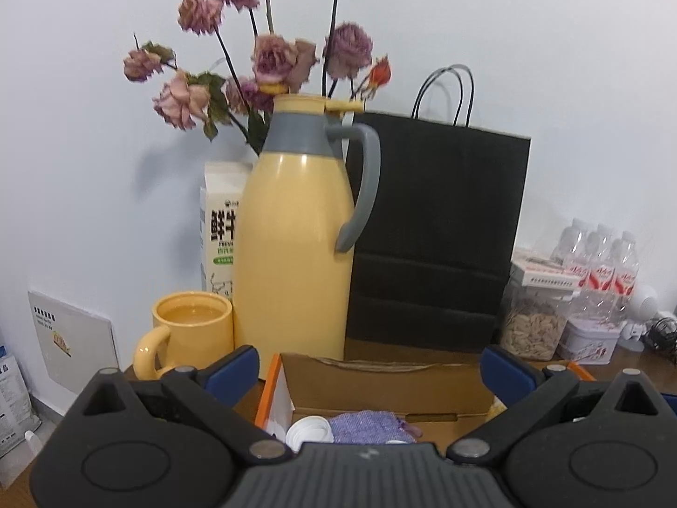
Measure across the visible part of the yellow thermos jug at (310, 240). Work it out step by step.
True span ≈ 12.4 cm
Edge pixels: (237, 225), (353, 249)
Apparent span = √((353 - 237)² + (249 - 225)²) = 118 px
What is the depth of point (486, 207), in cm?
45.7
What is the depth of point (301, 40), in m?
0.344
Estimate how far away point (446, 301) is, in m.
0.492
